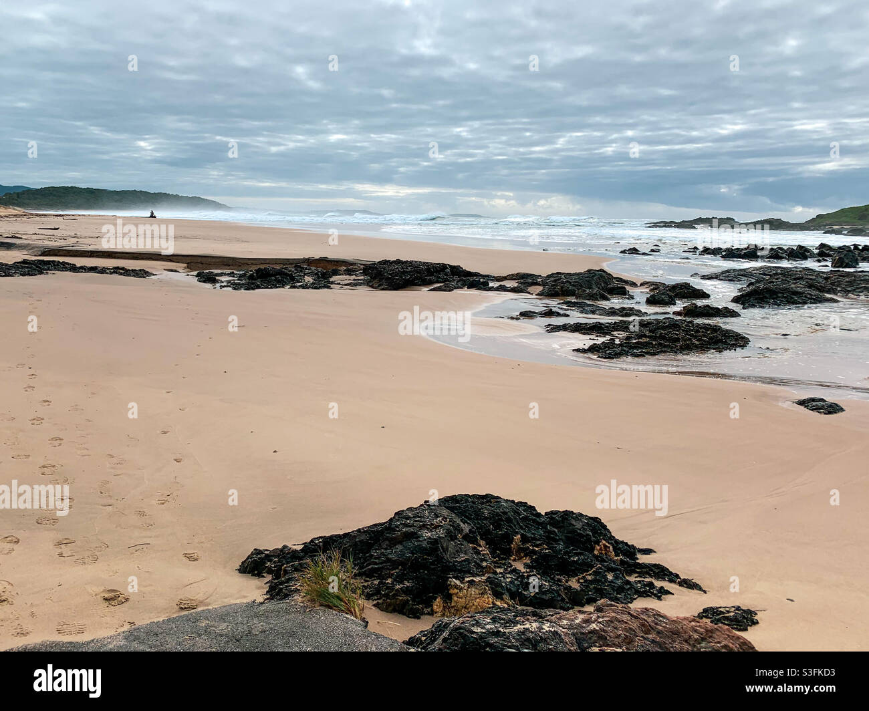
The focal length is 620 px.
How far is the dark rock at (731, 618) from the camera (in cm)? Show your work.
Endpoints: (703, 608), (759, 623)
Actual size ~ 29.8 cm
Size in pixels = sqrt((759 - 703)**2 + (623 - 608)**2) = 58 px
Distance = focal length * actual size / size in pixels = 620 * 29.8 / 58 = 318.6 cm
